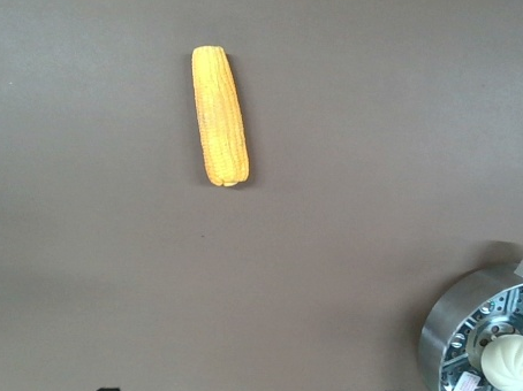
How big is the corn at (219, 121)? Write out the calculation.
True size ≈ 15.3 cm
Opposite edges: (208, 46), (230, 185)
Size in pixels = √((230 - 208)² + (185 - 46)²) = 141 px
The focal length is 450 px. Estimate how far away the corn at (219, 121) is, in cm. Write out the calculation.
Depth = focal length · true size / size in pixels = 450 · 15.3 / 141 = 48.8 cm
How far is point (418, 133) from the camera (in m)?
0.553
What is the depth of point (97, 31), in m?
0.508
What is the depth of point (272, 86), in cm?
53.2
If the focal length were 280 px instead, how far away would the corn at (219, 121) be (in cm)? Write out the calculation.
Depth = focal length · true size / size in pixels = 280 · 15.3 / 141 = 30.4 cm
